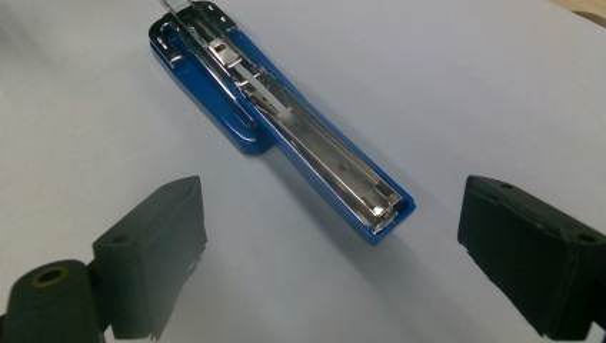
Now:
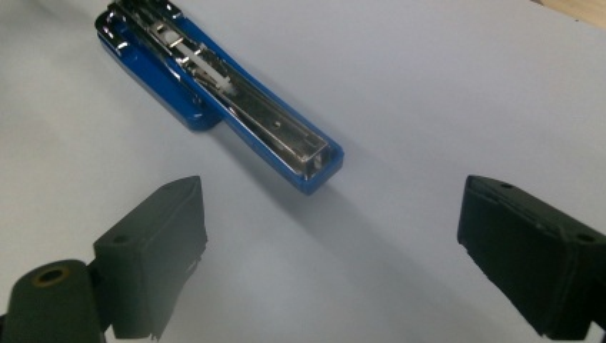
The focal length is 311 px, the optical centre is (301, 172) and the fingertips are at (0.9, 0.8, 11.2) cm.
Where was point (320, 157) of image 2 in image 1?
[391, 210]
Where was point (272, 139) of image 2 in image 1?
[336, 181]
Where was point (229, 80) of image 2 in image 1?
[291, 110]
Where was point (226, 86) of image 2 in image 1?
[288, 117]
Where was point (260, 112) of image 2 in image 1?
[325, 150]
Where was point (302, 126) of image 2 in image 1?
[371, 172]
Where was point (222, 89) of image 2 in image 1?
[283, 119]
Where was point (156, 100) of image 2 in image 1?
[207, 117]
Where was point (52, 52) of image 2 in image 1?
[105, 60]
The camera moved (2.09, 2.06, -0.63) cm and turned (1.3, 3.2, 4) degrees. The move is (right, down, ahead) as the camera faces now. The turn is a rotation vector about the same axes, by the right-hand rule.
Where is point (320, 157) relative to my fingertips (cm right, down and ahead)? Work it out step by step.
In image 1: (391, 210)
Lens distortion: small
With the camera's turn undone = (391, 210) rotated by (-1.3, -3.2, -4) degrees = (375, 211)
Parallax in x = 375 - 320 = 55 px
Pixels from centre = 375 - 301 = 74 px
Depth = (focal length · move right - pixels from centre · move ahead) / parallax = (311 · 2.09 - 74 · (-0.63)) / 55 = (649.99 - (-46.62)) / 55 = 696.61 / 55 = 12.7 cm
Right of the camera = (x - centre x) · depth / focal length = (320 - 301) · 12.7 / 311 = 0.8 cm
Down from the camera = (y - centre y) · depth / focal length = (157 - 172) · 12.7 / 311 = -0.6 cm
Offset = (right, down, depth) - fingertips = (0.8, -0.6, 12.7) - (0.9, 0.8, 11.2) = (-0.1, -1.4, 1.5) cm
Would closing now pinch that exact spot? no
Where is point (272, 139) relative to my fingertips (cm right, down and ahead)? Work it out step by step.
In image 1: (336, 181)
Lens distortion: small
With the camera's turn undone = (336, 181) rotated by (-1.3, -3.2, -4) degrees = (319, 186)
Parallax in x = 319 - 272 = 47 px
Pixels from centre = 319 - 301 = 18 px
Depth = (focal length · move right - pixels from centre · move ahead) / parallax = (311 · 2.09 - 18 · (-0.63)) / 47 = (649.99 - (-11.34)) / 47 = 661.33 / 47 = 14.1 cm
Right of the camera = (x - centre x) · depth / focal length = (272 - 301) · 14.1 / 311 = -1.3 cm
Down from the camera = (y - centre y) · depth / focal length = (139 - 172) · 14.1 / 311 = -1.5 cm
Offset = (right, down, depth) - fingertips = (-1.3, -1.5, 14.1) - (0.9, 0.8, 11.2) = (-2.2, -2.3, 2.9) cm
Would closing now pinch that exact spot? no
